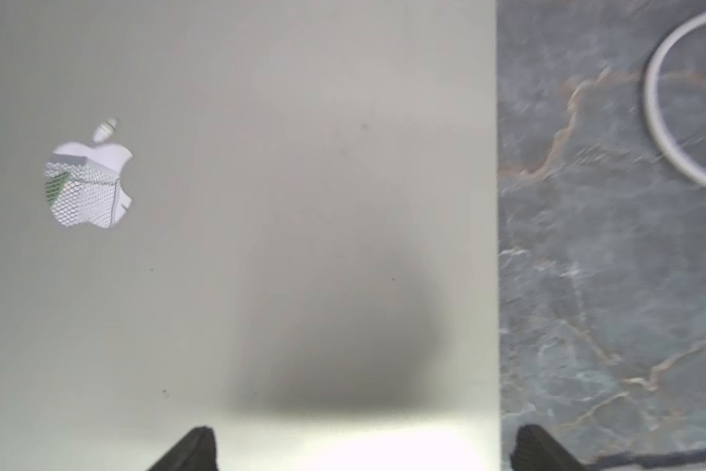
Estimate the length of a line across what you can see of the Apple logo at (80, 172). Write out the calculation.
Real size ≈ 2.7 cm
Edge pixels: (44, 172), (120, 173)
Size in pixels = √((120 − 44)² + (173 − 172)²) = 76 px
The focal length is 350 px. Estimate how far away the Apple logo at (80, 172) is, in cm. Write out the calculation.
Distance = focal length × real size / size in pixels = 350 × 2.7 / 76 = 12.4 cm
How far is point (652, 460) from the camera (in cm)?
14.7
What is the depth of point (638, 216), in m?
0.16
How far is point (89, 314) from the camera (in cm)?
12.3
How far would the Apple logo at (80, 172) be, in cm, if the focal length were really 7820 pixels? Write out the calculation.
Distance = focal length × real size / size in pixels = 7820 × 2.7 / 76 = 277.8 cm
